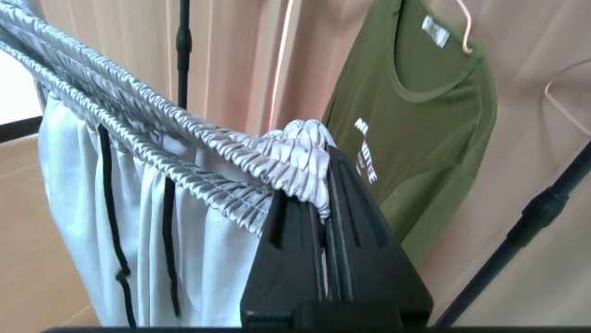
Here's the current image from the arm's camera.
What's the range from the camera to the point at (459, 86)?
308 millimetres
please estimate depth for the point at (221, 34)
696 millimetres
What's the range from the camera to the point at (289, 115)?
762 millimetres
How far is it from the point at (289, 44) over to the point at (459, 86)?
441 millimetres
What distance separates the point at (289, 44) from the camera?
665 millimetres
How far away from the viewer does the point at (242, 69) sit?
723 millimetres
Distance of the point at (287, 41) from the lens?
672 millimetres
